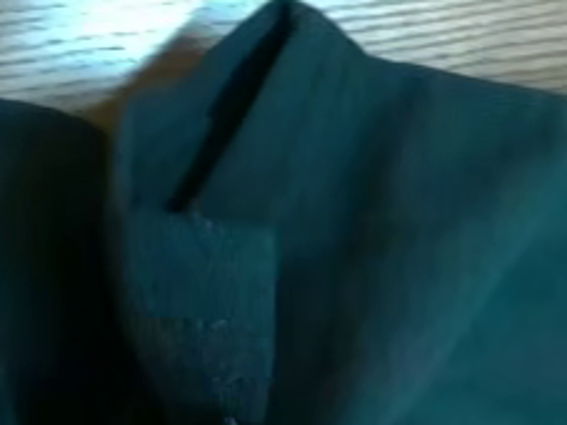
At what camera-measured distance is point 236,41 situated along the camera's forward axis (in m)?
0.252

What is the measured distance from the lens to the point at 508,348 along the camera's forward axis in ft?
1.015

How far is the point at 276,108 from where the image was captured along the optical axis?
25.2cm

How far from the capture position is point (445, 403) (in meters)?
0.305

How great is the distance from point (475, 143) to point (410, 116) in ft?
0.076

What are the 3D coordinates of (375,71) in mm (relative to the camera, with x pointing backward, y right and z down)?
(-269, 30, -47)

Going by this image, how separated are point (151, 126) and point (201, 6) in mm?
44

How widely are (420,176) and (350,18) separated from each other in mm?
58

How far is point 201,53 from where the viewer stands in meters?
0.259

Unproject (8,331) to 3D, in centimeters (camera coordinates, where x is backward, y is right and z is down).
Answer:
(-23.9, -8.2, 3.5)

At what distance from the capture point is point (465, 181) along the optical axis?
26.6cm

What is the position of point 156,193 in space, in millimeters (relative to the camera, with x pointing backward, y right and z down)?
(-247, -39, -6)

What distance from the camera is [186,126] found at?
0.818ft

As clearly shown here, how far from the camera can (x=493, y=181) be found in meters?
0.267

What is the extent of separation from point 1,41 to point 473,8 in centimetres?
16.0

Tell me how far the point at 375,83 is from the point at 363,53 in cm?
1.1

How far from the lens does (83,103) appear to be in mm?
251
